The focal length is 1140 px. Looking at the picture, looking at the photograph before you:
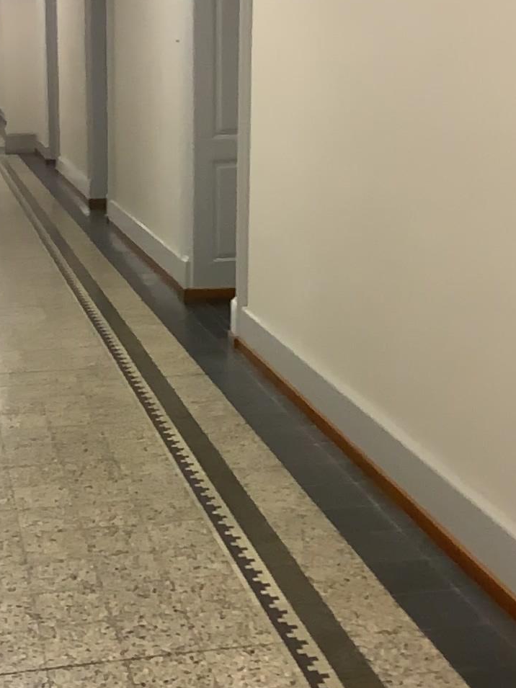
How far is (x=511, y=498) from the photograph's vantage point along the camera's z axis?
3321mm

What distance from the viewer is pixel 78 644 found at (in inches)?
117

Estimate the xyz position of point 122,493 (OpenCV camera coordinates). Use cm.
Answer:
(-47, 52, 395)

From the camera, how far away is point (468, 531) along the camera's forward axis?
3516mm

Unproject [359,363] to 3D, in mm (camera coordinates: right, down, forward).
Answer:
(385, 74, 4417)

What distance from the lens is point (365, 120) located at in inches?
163

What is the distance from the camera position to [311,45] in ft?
15.1

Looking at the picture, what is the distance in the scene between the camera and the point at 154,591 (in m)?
3.28

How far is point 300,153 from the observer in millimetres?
4797

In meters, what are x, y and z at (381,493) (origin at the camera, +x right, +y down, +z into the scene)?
(0.42, 0.51, 3.99)

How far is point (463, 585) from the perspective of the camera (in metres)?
3.37

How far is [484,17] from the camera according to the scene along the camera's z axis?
3246mm
